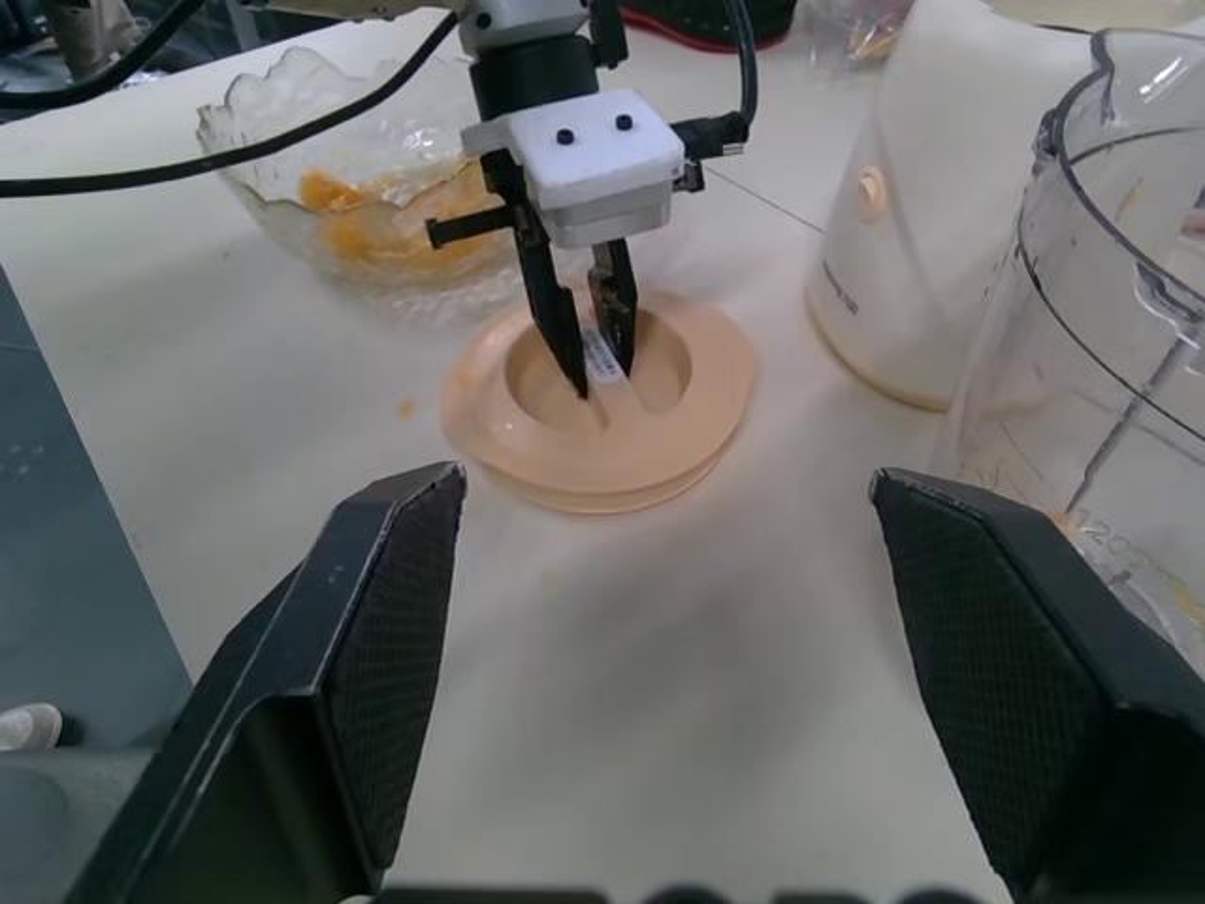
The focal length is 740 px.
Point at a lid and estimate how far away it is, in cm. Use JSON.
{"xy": [597, 413], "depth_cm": 31.0}
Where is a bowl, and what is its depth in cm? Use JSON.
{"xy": [360, 177], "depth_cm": 44.7}
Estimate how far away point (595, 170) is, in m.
0.21
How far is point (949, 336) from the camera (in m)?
0.30
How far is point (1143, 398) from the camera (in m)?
0.11
